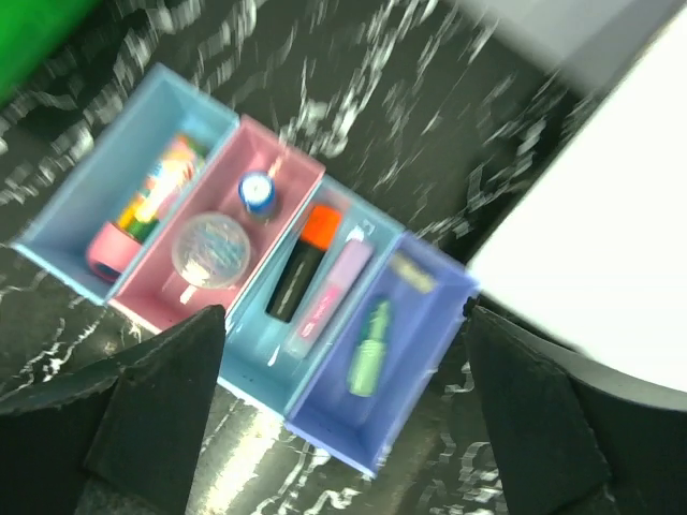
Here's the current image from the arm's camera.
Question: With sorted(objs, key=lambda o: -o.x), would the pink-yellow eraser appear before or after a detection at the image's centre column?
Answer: after

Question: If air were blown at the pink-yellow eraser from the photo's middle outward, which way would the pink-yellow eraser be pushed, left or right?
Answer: left

